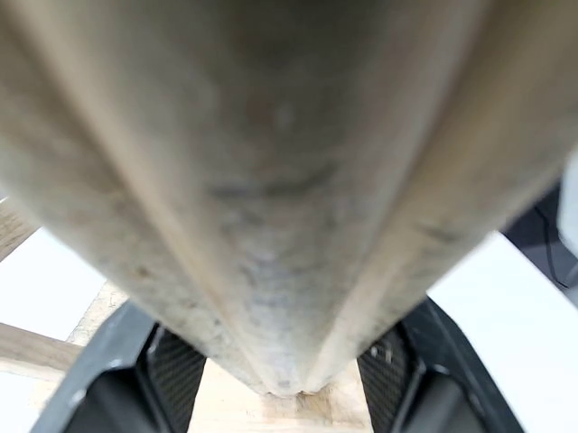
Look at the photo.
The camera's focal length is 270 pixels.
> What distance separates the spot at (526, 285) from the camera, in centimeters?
19.3 cm, roughly.
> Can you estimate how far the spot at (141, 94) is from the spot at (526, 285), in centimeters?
About 25.3 cm apart.
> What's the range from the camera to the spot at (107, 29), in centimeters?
Roughly 2.5 cm from the viewpoint.
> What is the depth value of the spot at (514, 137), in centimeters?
Approximately 3.0 cm.
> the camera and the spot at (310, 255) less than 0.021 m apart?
no
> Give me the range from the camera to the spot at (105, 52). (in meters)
Maybe 0.026 m.
